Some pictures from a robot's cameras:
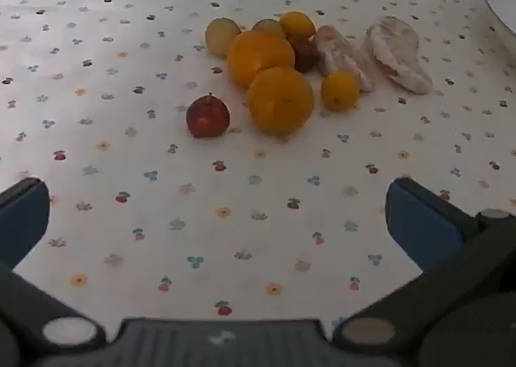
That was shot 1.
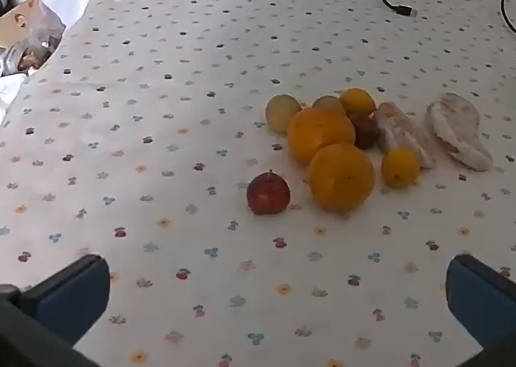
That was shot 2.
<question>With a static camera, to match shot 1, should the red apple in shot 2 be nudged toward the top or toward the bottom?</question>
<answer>Toward the top</answer>
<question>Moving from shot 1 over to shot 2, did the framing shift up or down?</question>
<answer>Up</answer>
